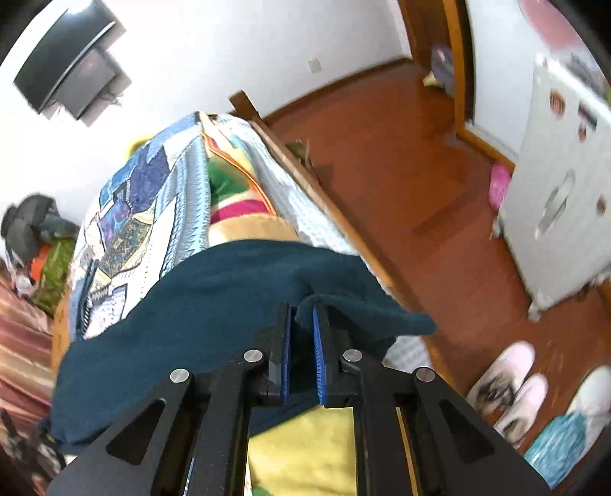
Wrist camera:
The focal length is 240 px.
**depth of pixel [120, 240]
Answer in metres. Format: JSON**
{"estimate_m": 0.410}

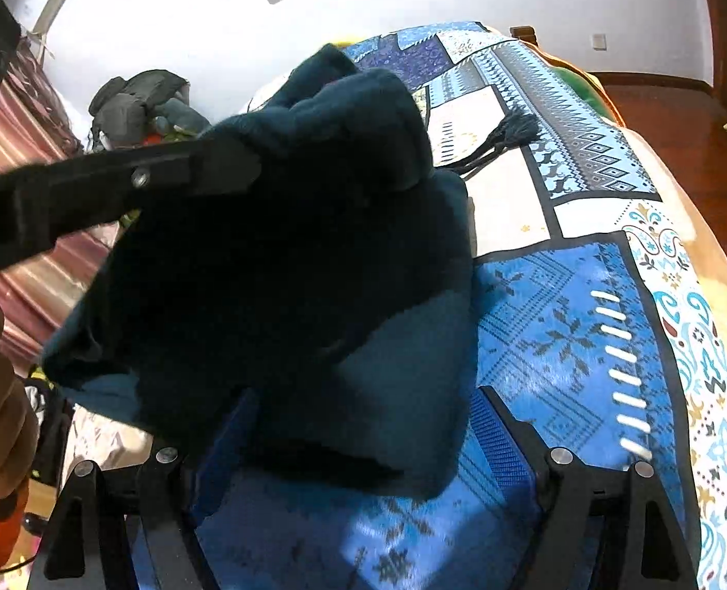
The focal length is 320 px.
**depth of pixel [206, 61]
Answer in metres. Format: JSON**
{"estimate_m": 0.990}

